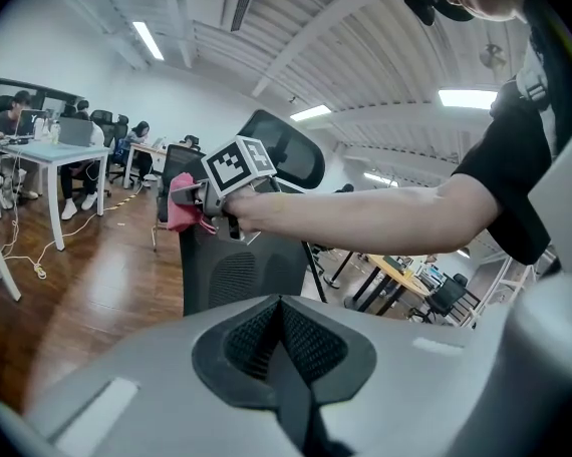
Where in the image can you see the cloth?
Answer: column 182, row 213
